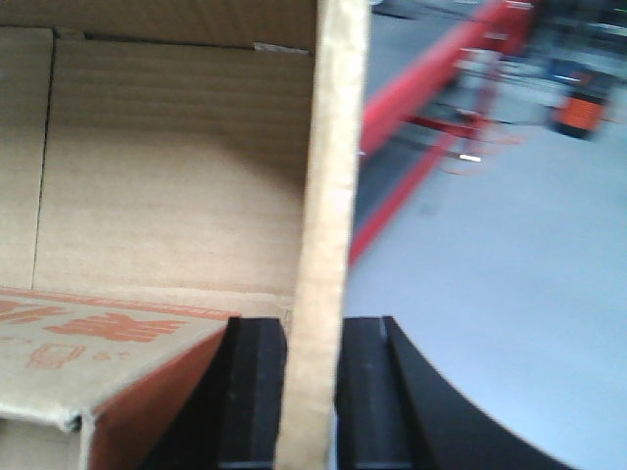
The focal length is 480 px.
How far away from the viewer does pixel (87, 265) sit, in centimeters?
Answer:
27.5
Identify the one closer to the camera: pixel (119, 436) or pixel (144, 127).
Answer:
pixel (119, 436)
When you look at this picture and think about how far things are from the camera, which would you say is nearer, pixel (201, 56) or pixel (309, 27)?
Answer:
pixel (309, 27)
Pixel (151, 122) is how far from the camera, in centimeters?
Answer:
27.3
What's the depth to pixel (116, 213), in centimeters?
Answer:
27.4
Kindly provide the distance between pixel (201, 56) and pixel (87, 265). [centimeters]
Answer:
13.5
